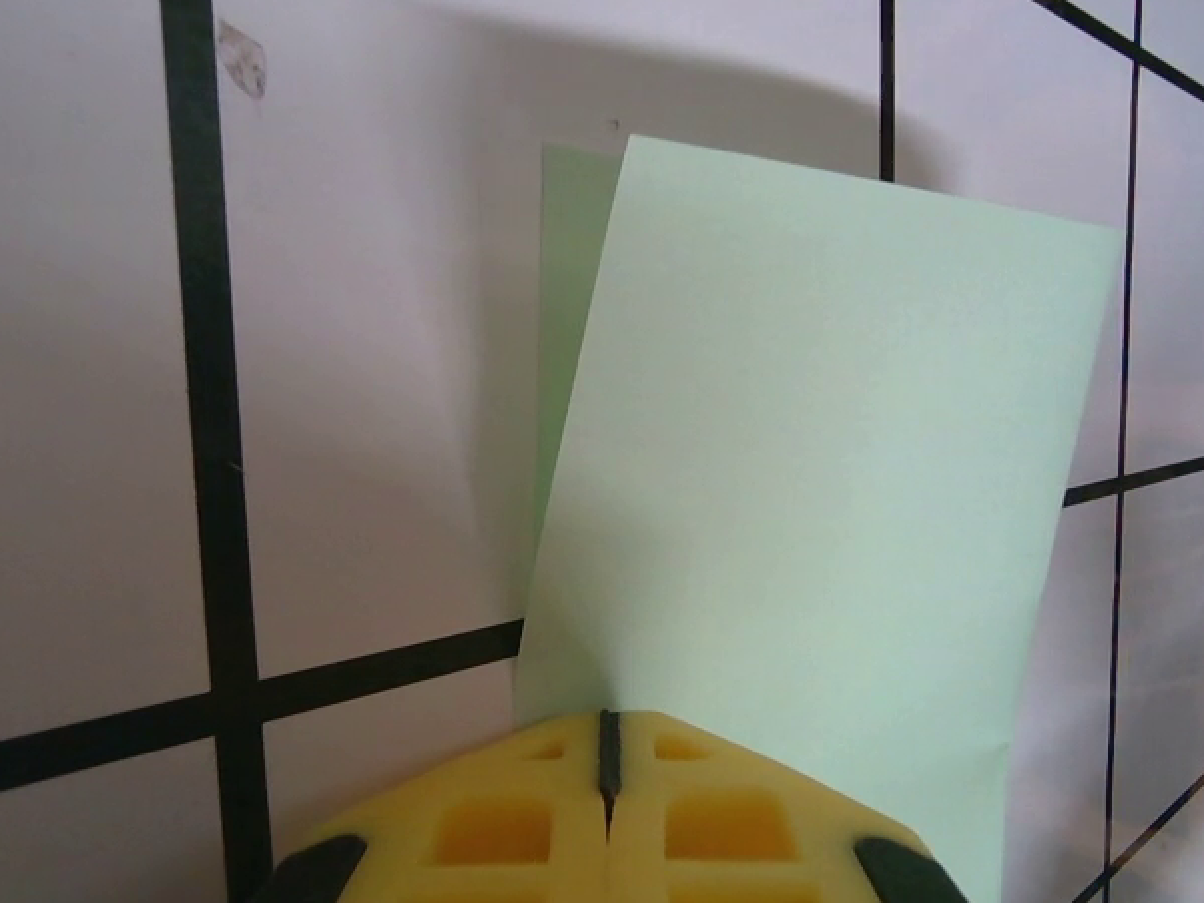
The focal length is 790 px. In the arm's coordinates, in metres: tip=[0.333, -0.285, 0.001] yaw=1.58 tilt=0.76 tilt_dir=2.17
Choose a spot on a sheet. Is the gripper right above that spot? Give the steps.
Sheet: at (818, 499)
Going straight down, the gripper lands at: (601, 744)
Gap right in the image ~ 0.022 m
Gap up in the image ~ 0.029 m
Image right, in the arm's axes = (cos(yaw), sin(yaw)) = (cos(1.58), sin(1.58)) = (-0.009, 1.000)
Image up, in the arm's axes = (-sin(yaw), cos(yaw)) = (-1.000, -0.009)
Move = gap right * image right + gap up * image up = 0.022 * (-0.009, 1.000) + 0.029 * (-1.000, -0.009) = (-0.029, 0.022) m
Goal = tip + move = (0.333, -0.285) + (-0.029, 0.022) = (0.304, -0.263) m
Distance to move = sqrt((-0.029)**2 + 0.022**2) = 0.036 m
Lined up (within 0.02 m)? 0.036 >= 0.02, so no
